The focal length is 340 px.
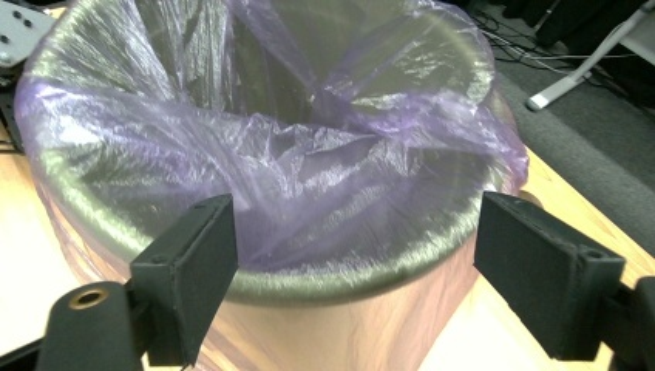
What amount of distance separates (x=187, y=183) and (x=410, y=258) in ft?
0.316

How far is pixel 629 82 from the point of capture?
1.617 metres

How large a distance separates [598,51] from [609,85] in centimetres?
26.8

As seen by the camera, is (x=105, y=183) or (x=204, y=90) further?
(x=204, y=90)

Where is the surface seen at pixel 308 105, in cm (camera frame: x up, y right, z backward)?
(5.9, -1.4, -25.0)

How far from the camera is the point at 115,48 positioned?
0.167m

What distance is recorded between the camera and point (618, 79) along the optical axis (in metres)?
1.640

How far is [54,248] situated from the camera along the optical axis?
0.287 meters

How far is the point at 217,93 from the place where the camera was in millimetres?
220

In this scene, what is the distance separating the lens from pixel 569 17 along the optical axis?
64.42 inches

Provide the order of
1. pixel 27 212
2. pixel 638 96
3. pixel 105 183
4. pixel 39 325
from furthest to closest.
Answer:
pixel 638 96 > pixel 27 212 > pixel 39 325 > pixel 105 183

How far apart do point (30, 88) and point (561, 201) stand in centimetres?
49.9

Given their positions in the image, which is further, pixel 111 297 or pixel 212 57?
pixel 212 57

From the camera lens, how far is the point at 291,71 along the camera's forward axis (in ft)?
0.803

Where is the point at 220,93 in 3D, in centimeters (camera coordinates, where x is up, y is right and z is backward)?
(6.1, -7.1, -22.2)

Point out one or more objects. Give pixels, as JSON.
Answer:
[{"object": "purple bag", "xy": [309, 169]}]

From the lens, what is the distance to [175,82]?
19.6 cm

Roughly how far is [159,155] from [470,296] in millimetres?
309
